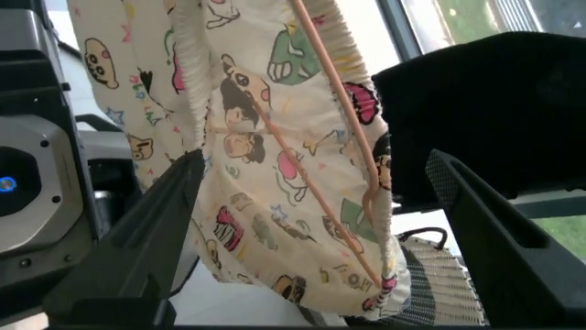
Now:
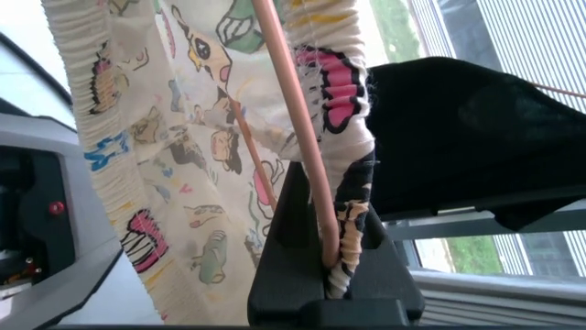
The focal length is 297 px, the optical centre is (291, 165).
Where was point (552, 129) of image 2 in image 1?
out of view
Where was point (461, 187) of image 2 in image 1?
[545, 167]
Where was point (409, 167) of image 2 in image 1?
[481, 149]
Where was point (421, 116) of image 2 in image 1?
[492, 95]
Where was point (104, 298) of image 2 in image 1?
[194, 282]
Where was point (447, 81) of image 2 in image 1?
[521, 54]
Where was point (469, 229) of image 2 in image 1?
[558, 208]
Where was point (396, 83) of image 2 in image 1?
[461, 64]
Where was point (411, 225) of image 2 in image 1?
hidden
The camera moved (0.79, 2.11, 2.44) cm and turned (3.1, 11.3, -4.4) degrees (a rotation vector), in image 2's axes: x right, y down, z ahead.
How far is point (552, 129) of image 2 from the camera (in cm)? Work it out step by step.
Same point in image 1: out of view, so can't triangulate
Depth ≈ 45.3 cm
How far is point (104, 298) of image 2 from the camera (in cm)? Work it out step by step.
Same point in image 1: (194, 282)
Lens distortion: small
With the camera's turn undone = (194, 282) rotated by (-3.1, -11.3, 4.4) degrees = (110, 302)
Shift in x = 110 − 104 = 6 px, too small to triangulate
Depth ≈ 88.5 cm
